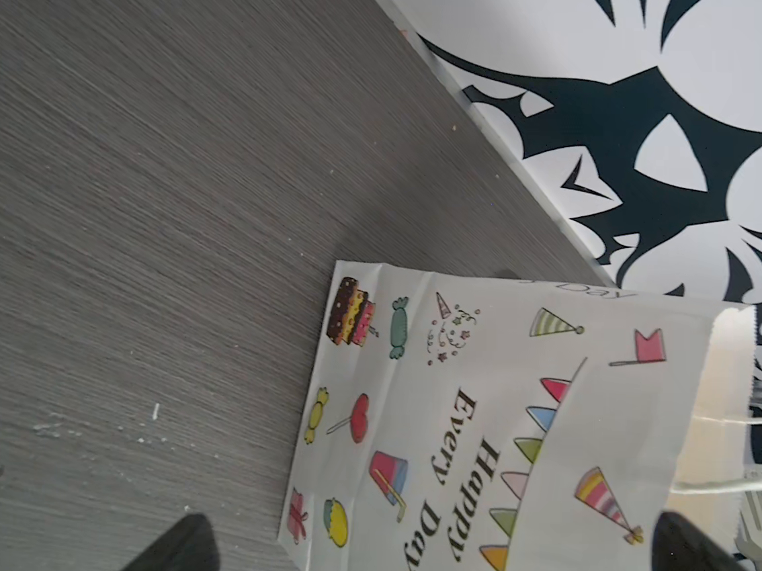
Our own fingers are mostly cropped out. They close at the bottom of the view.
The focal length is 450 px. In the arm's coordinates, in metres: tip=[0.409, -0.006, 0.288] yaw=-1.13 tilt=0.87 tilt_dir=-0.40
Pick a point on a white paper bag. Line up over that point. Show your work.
White paper bag: at (502, 429)
Going straight down, the gripper lands at: (147, 392)
Gap right in the picture ≈ 0.116 m
Gap up in the picture ≈ -0.007 m
Picture right, in the arm's axes = (cos(yaw), sin(yaw)) = (cos(-1.13), sin(-1.13)) = (0.427, -0.904)
Picture up, in the arm's axes = (-sin(yaw), cos(yaw)) = (0.904, 0.427)
Move = gap right * picture right + gap up * picture up = 0.116 * (0.427, -0.904) + (-0.007) * (0.904, 0.427) = (0.043, -0.108) m
Goal = tip + move = (0.409, -0.006) + (0.043, -0.108) = (0.452, -0.114) m
Distance to move = sqrt(0.043^2 + (-0.108)^2) = 0.116 m
Lined up to begin with (within 0.02 m)? 0.116 >= 0.02, so no
